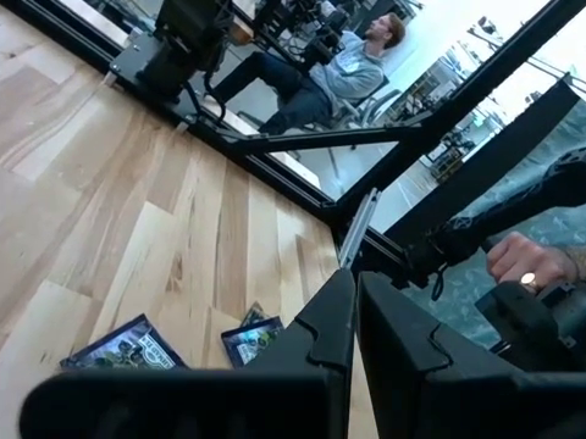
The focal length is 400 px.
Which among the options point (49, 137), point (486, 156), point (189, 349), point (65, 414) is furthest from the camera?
point (486, 156)

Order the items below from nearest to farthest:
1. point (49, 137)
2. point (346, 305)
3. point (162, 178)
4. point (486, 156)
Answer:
point (346, 305), point (49, 137), point (162, 178), point (486, 156)

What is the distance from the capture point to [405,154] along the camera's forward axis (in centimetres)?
64.9

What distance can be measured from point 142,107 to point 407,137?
0.397 m

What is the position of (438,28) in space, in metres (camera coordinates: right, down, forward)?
(1.614, -2.111, 4.236)

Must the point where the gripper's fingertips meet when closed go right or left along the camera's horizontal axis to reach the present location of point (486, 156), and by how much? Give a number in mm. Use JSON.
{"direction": "right", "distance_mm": 1193}

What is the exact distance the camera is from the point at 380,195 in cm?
69.5

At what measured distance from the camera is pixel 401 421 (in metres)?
0.068

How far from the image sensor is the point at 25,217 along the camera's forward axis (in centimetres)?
32.3

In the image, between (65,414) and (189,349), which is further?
(189,349)

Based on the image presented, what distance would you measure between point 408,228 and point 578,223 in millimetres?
983

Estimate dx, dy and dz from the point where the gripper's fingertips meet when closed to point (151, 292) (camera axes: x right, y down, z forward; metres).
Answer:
(-0.142, 0.044, 0.248)

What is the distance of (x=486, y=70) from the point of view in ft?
1.879

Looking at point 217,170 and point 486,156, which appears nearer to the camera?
point 217,170

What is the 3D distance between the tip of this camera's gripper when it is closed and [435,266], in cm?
77.2

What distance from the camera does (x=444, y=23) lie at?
166.07 inches

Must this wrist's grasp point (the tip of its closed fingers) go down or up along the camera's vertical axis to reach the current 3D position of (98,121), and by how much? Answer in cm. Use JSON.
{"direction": "up", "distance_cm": 13.2}

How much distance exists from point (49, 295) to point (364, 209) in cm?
49.4

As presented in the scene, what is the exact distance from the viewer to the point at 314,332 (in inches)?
2.72

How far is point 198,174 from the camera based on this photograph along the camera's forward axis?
0.542 m

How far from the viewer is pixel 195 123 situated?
59.5cm

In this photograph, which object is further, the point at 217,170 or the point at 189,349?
the point at 217,170

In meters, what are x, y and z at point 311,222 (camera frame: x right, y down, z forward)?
(0.035, 0.005, 0.690)

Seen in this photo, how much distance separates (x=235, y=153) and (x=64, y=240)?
0.337 meters

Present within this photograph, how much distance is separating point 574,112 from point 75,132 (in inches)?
99.87

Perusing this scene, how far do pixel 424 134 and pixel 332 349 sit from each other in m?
0.622

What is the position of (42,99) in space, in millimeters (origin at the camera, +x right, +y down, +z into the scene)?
(-260, -125, 432)
